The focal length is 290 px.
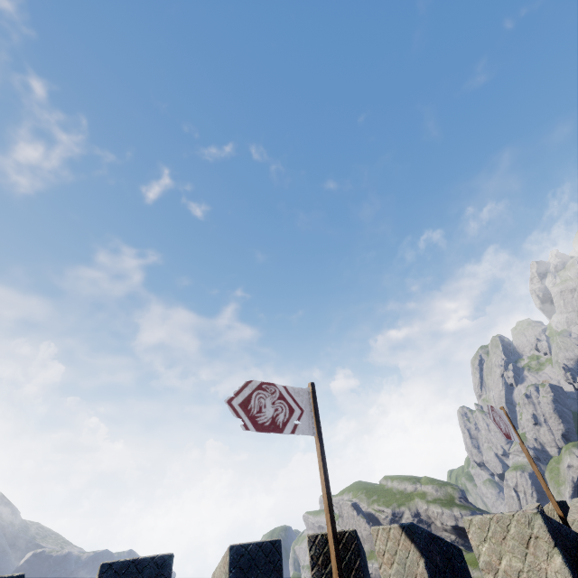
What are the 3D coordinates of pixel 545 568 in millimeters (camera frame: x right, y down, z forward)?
(3644, 3978, 4113)

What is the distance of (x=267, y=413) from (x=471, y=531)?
4935 mm

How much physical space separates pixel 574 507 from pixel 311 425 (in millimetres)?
10892

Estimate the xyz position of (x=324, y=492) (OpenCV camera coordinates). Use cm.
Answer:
(94, 537, 762)

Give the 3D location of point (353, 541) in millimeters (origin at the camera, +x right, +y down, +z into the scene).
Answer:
(1675, 6547, 7496)

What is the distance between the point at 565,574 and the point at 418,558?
2544 mm

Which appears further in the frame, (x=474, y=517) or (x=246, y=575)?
(x=246, y=575)

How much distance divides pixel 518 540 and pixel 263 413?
5587mm

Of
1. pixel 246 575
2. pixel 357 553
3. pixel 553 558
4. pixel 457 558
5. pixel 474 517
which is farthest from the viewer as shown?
pixel 357 553

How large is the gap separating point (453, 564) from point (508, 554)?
1940 millimetres

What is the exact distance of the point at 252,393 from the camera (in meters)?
8.23

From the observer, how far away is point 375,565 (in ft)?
243

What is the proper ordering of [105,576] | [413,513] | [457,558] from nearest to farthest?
[105,576]
[457,558]
[413,513]

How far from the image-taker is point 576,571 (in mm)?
3957

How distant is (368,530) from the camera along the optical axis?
260 ft

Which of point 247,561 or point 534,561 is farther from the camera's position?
point 247,561

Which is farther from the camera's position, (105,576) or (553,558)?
(105,576)

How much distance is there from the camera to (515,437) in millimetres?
13078

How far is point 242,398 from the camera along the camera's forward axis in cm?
797

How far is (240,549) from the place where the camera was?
667 centimetres

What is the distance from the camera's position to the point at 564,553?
4.05 meters

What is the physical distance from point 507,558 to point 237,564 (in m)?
5.34

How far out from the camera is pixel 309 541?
7.75 m
